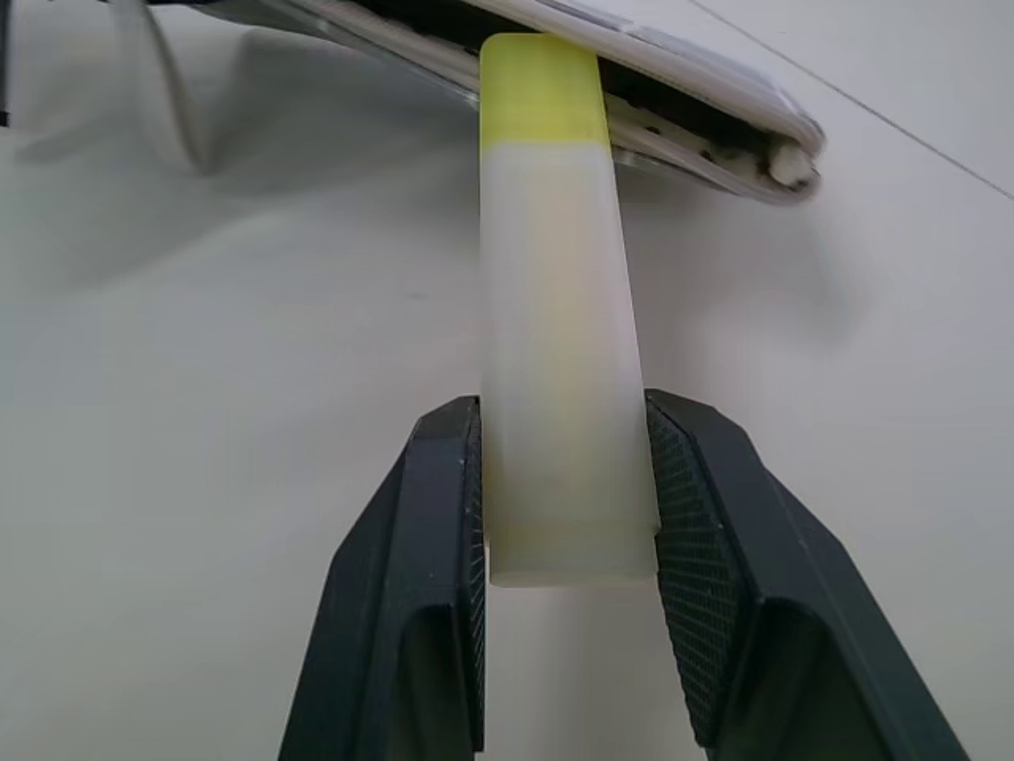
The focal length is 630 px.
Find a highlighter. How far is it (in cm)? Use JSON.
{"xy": [555, 317], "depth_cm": 9.4}
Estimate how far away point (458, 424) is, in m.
0.080
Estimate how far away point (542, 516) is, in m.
0.082
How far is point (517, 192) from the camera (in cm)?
10.5
